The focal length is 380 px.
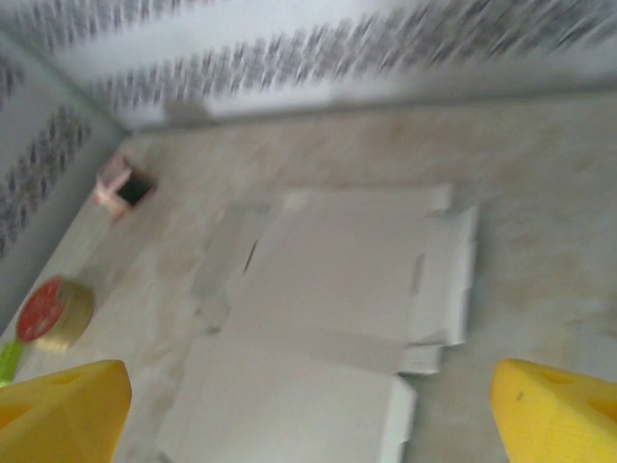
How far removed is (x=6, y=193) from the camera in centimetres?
62.9

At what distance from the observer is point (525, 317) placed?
29.1cm

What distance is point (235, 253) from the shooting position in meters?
0.458

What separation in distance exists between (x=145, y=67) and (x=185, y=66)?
8.3cm

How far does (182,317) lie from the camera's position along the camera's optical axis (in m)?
0.443

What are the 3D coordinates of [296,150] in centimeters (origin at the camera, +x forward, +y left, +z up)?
(50.2, 1.6, 11.2)

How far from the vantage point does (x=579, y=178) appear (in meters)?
0.325

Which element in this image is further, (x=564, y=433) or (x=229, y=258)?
(x=229, y=258)

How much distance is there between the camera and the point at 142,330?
46.1 centimetres

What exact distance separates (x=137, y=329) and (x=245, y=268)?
0.528 feet

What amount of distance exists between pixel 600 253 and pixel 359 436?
0.237 metres

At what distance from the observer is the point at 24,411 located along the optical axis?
6.9cm

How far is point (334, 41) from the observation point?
440 millimetres

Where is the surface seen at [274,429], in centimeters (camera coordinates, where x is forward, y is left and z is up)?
(33.2, 3.0, -17.1)

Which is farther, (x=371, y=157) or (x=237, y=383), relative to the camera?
(x=371, y=157)

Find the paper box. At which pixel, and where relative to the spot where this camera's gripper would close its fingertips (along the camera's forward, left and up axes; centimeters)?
(337,280), offset (28.6, -2.8, -0.9)

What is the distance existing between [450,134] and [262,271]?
0.833 ft

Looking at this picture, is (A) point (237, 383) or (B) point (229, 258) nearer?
(A) point (237, 383)
